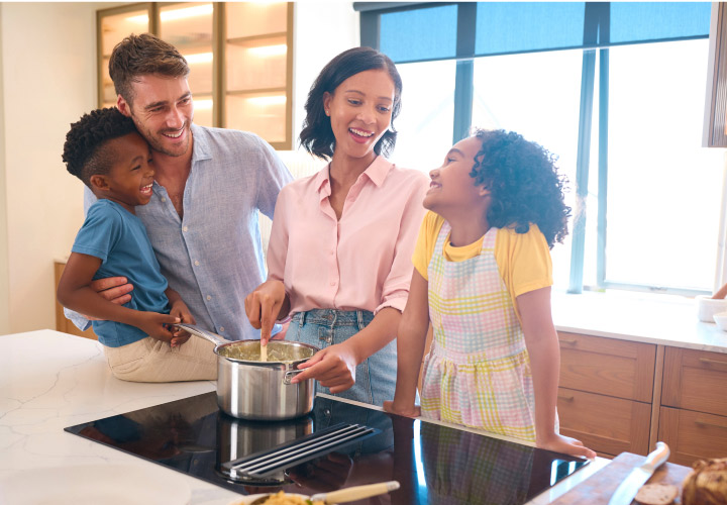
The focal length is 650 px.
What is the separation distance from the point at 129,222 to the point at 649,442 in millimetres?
2034

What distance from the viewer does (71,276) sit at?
139 centimetres

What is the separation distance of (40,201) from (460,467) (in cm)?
424

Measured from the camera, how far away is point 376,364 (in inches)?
59.9

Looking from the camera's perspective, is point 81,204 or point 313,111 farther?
point 81,204

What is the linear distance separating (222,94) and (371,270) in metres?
2.76

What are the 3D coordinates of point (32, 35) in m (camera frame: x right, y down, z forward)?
(-2.18, -1.43, 4.31)

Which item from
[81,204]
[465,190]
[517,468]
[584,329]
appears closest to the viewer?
[517,468]

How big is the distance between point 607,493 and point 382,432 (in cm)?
38

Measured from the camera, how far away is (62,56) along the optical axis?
14.7ft

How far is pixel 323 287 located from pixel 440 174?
15.6 inches

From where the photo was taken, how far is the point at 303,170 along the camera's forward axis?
3.49 m

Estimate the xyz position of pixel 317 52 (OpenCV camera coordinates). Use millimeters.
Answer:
(-262, -1143, 3729)

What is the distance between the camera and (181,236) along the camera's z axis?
1.65m

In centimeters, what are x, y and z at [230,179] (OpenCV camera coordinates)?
(-35, -19, 173)

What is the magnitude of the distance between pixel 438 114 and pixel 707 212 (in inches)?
59.6

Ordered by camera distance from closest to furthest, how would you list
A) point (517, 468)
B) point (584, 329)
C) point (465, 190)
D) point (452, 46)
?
point (517, 468), point (465, 190), point (584, 329), point (452, 46)

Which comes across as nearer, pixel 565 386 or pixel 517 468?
pixel 517 468

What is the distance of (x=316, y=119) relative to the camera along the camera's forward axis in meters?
1.65

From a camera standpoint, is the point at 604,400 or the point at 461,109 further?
the point at 461,109

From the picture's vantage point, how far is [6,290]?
4.29 m

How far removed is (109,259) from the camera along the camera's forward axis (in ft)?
4.77

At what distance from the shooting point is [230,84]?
153 inches
